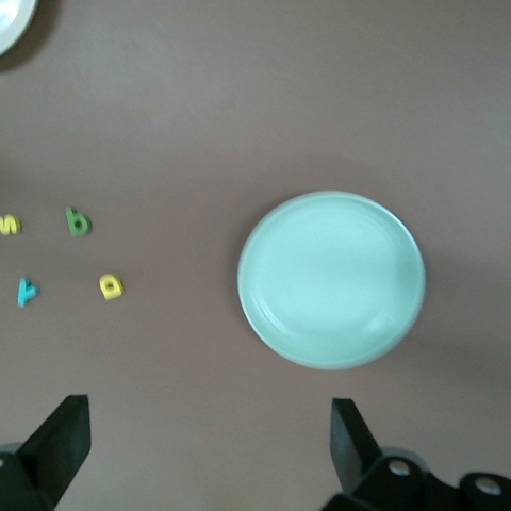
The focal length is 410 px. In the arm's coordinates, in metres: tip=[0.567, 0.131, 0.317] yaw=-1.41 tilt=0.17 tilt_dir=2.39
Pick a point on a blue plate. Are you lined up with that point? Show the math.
Blue plate: at (331, 272)
Where the gripper would land: (266, 249)
Offset right in the image ≈ 0.074 m
Offset up in the image ≈ -0.026 m
Image right, in the arm's axes = (cos(yaw), sin(yaw)) = (cos(-1.41), sin(-1.41)) = (0.160, -0.987)
Image up, in the arm's axes = (-sin(yaw), cos(yaw)) = (0.987, 0.160)
Move = offset right × image right + offset up × image up = 0.074 × (0.160, -0.987) + (-0.026) × (0.987, 0.160) = (-0.014, -0.077) m
Goal = tip + move = (0.567, 0.131) + (-0.014, -0.077) = (0.553, 0.054) m
Distance to move = √((-0.014)² + (-0.077)²) = 0.078 m
Lined up (within 0.02 m)? 0.078 ≥ 0.02, so no
